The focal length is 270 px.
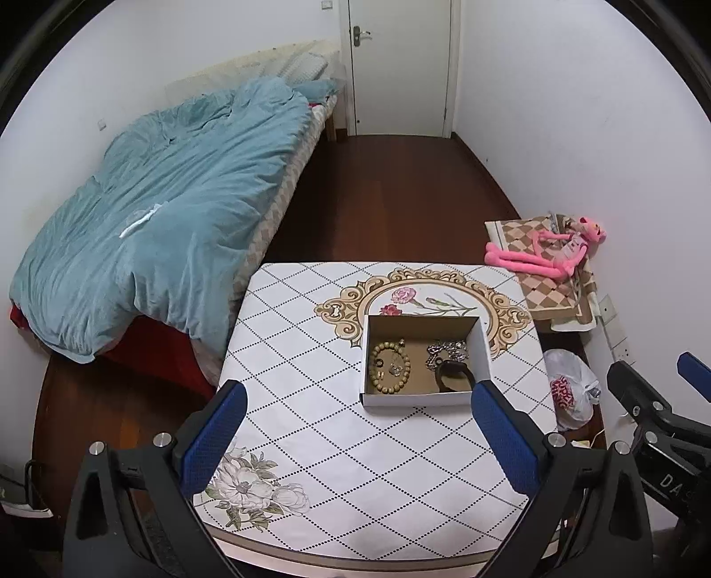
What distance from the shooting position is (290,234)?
4.306 feet

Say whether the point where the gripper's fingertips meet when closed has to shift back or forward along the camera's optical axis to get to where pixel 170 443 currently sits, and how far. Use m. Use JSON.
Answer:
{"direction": "back", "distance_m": 0.068}

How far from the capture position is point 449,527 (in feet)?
0.872

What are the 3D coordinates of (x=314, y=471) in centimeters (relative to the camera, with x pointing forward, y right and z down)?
(32.9, -6.2, 23.8)

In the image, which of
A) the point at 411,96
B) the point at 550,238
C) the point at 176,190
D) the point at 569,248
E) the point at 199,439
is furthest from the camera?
the point at 411,96

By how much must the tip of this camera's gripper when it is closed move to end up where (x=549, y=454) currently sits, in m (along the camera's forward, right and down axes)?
(-0.072, 0.059, 0.012)

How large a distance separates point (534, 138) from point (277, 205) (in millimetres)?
1218

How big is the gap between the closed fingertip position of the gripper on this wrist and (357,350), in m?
0.313

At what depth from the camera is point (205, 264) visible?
1.381ft

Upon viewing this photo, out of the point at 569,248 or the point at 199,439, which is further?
the point at 569,248

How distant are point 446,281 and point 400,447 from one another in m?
0.322

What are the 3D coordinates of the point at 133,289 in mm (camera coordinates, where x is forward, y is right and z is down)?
(361, -396, -23)

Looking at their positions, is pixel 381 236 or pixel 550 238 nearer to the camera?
pixel 550 238

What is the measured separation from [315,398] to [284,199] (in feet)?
2.017

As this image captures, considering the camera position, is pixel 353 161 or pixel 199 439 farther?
pixel 353 161

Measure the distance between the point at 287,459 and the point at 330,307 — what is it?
0.272 m

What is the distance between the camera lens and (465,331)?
41.6 centimetres

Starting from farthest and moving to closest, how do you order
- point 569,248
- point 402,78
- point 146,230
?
point 402,78, point 569,248, point 146,230

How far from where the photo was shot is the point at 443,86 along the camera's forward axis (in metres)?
1.657

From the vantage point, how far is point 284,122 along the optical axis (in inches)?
33.56

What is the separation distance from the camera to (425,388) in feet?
1.294

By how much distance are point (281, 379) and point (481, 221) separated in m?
1.340

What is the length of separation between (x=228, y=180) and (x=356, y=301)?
16.76 inches

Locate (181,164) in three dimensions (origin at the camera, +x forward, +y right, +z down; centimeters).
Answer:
(73.9, -63.4, -49.6)

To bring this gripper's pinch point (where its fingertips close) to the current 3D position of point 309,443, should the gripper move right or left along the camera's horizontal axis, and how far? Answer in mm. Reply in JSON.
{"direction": "left", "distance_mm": 69}

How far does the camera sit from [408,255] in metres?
1.192

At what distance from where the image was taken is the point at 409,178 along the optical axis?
1594mm
